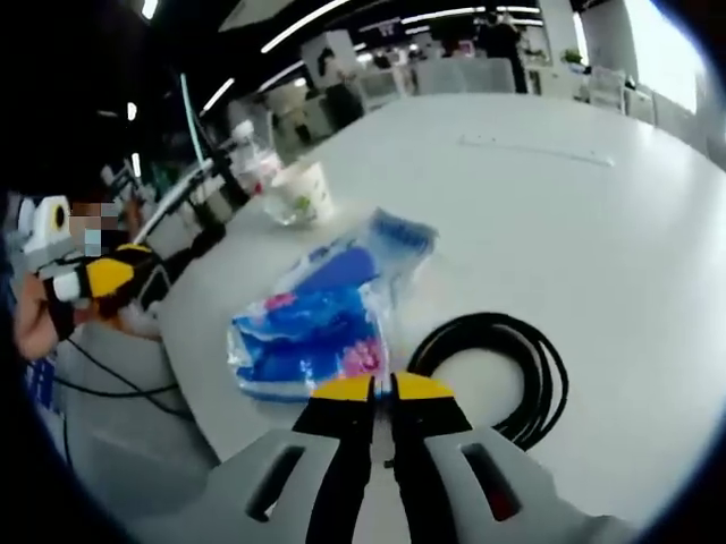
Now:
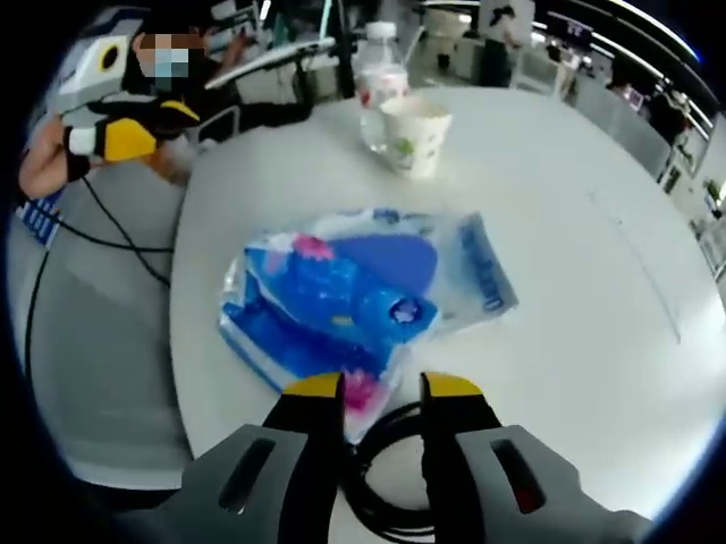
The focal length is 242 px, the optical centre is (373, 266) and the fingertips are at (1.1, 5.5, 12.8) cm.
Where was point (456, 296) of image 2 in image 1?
[394, 262]
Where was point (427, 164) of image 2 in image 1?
[325, 205]
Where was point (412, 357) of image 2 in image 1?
[392, 320]
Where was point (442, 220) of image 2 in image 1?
[357, 229]
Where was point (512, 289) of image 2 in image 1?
[427, 226]
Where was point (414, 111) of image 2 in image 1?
[295, 173]
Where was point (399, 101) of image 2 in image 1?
[281, 173]
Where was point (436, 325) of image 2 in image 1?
[391, 289]
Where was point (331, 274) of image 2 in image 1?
[304, 306]
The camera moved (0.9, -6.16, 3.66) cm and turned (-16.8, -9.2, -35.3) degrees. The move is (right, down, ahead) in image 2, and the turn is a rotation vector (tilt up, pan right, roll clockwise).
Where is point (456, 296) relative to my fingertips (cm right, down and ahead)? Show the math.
Match in image 1: (394, 262)
Lens distortion: small
Without the rotation = (394, 262) rotated by (16.8, 9.2, 35.3) degrees = (454, 218)
Shift in y = 218 - 296 = -78 px
Pixels from centre = 218 - 266 = -48 px
Depth = (focal length × move down - pixels from centre × move ahead) / shift = (242 × (-6.16) - (-48) × 3.66) / (-78) = (-1490.72 - (-175.68)) / (-78) = -1315.04 / (-78) = 16.9 cm
Right of the camera ≈ 6.0 cm
Down from the camera ≈ 2.2 cm
Offset = (right, down, depth) - fingertips = (6.0, 2.2, 16.9) - (1.1, 5.5, 12.8) = (4.9, -3.3, 4.1) cm
Between the fingers? no
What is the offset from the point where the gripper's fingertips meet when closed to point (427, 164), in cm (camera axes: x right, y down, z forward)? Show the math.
Match in image 1: (325, 205)
Lens distortion: too large to triangulate
Depth by eye ≈ 23.8 cm
Right of the camera ≈ 5.7 cm
Down from the camera ≈ -10.8 cm
Offset = (right, down, depth) - fingertips = (5.7, -10.8, 23.8) - (1.1, 5.5, 12.8) = (4.6, -16.3, 11.0) cm
Between the fingers? no
